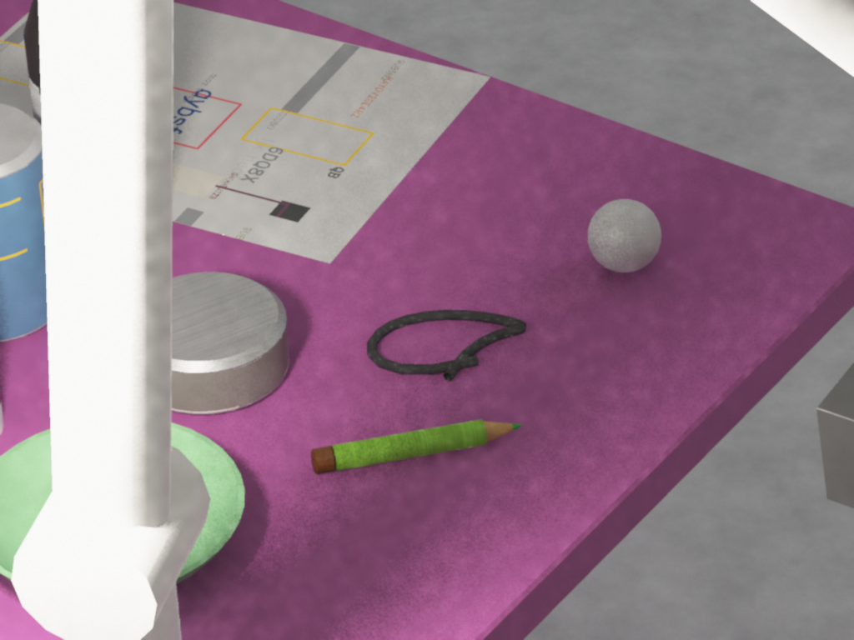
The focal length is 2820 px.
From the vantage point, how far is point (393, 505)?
4.533 feet

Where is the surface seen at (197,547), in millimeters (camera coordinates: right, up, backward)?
(-110, -109, -1348)

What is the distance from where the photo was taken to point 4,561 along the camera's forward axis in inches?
52.36

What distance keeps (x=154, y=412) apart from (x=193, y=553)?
0.854 ft

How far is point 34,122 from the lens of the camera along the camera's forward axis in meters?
1.463

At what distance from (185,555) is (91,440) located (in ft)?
0.284

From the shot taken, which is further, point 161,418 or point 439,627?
point 439,627

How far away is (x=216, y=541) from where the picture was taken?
1336 mm

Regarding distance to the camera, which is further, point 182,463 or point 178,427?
point 178,427

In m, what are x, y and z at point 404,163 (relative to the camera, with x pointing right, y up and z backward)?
(-0.013, 0.090, -1.622)

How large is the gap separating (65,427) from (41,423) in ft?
1.132

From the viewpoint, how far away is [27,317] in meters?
1.487

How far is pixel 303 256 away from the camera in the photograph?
1551mm

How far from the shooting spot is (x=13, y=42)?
5.707ft

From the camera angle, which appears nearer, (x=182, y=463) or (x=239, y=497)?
(x=182, y=463)

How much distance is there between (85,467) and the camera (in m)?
1.104

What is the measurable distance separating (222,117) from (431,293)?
0.217 m

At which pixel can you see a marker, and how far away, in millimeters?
[407, 445], 1401 millimeters
